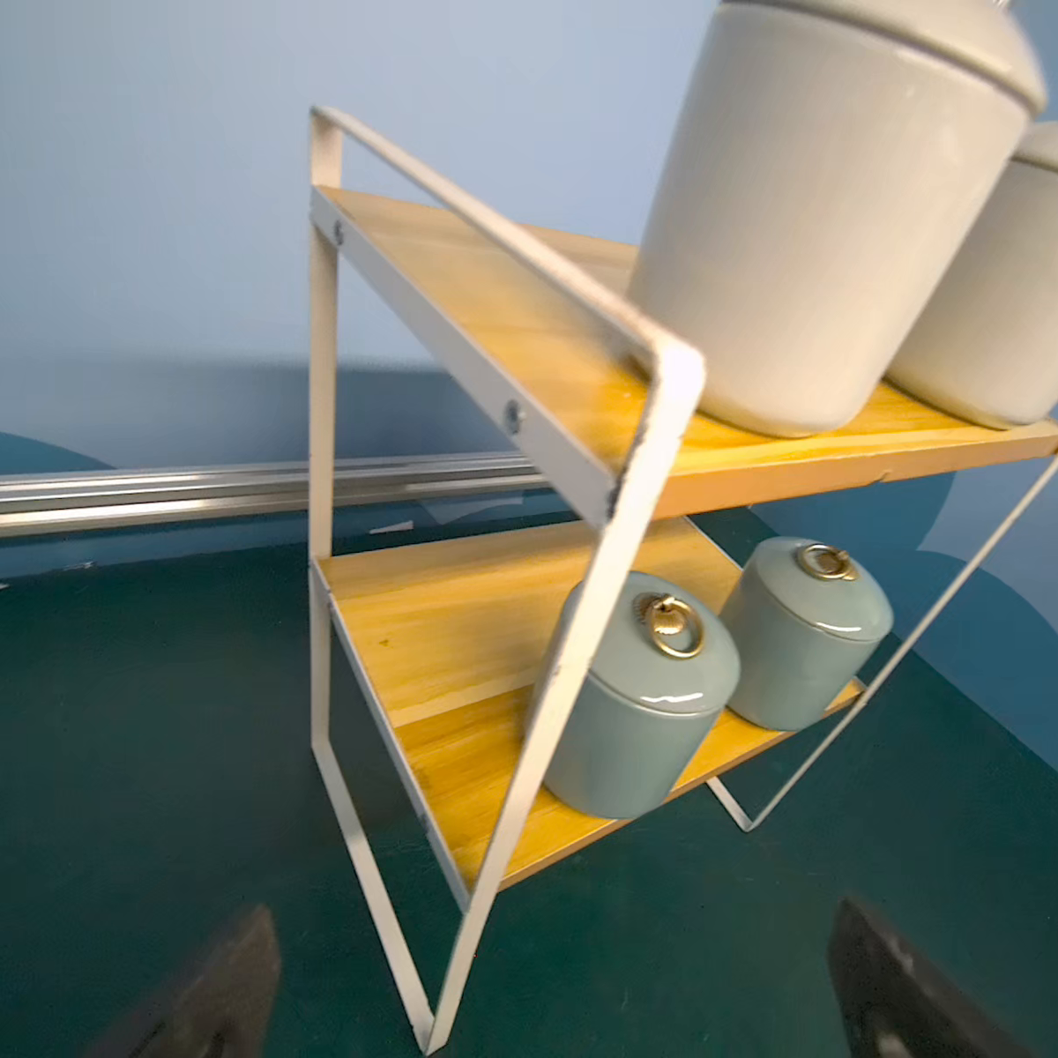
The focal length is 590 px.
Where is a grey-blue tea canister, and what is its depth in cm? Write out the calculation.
Position in the image: (806, 614)
Edges: (730, 708), (848, 555)
Apparent span = sqrt((848 - 730)**2 + (708 - 555)**2) = 193 px
True span ~ 9.5 cm
Distance from the camera = focal length * true span / apparent span = 590 * 9.5 / 193 = 29.0 cm
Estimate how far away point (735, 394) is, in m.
0.145
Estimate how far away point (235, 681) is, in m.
0.434
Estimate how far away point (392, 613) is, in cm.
31.1
